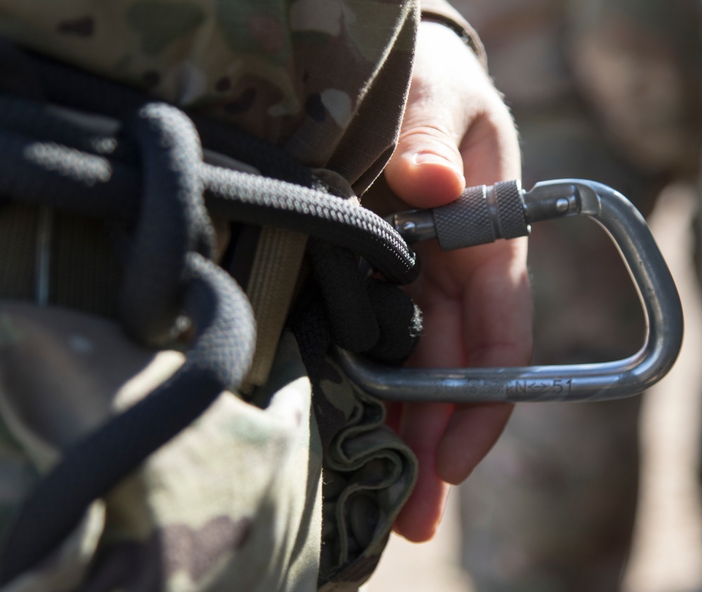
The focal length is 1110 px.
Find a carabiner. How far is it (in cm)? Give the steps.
Location: (510, 224)
Endpoints: (338, 353), (667, 266)
Apparent span = sqrt((667 - 338)**2 + (353 - 266)**2) = 340 px
Actual span ~ 10.6 cm
Depth = focal length * actual span / apparent span = 1110 * 10.6 / 340 = 34.6 cm
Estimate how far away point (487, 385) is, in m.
0.349
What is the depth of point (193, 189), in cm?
25.9
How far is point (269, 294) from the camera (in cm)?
29.5
